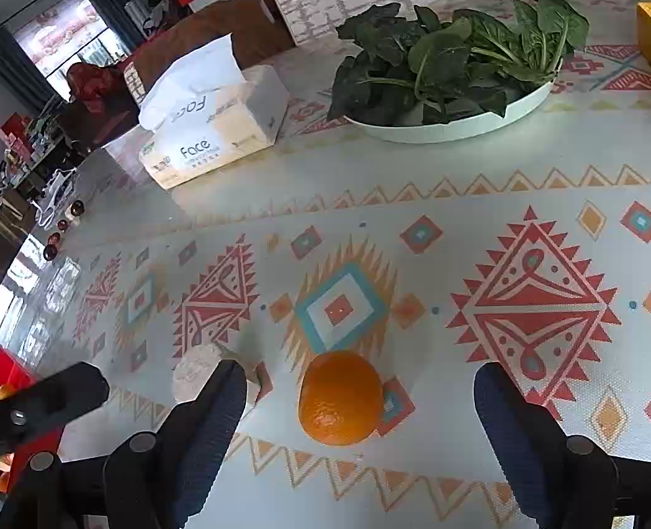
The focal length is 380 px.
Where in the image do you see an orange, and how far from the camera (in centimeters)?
(341,398), 12.5 centimeters

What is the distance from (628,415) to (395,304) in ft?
0.372

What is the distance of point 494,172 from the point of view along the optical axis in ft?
0.633

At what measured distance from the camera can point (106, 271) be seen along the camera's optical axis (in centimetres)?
35.3

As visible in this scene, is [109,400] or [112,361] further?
[112,361]

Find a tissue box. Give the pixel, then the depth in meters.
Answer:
(213, 127), 0.308 meters

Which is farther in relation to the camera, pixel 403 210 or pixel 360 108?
pixel 360 108

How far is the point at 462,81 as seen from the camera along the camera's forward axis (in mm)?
187

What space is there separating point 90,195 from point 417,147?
1.965ft

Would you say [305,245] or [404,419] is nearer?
[404,419]

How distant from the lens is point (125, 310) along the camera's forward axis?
0.288 meters

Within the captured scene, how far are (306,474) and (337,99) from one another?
9.29 inches

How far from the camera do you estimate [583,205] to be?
0.154 meters

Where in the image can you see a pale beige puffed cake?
[196,373]

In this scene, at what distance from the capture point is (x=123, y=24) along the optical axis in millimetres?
5064

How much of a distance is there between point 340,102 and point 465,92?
0.315ft

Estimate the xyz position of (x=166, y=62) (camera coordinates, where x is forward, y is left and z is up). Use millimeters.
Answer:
(805, 410, 503)

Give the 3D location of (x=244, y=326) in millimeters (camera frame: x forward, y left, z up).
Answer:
(212, 46, -35)

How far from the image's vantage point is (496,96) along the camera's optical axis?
0.176m

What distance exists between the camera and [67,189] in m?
0.771
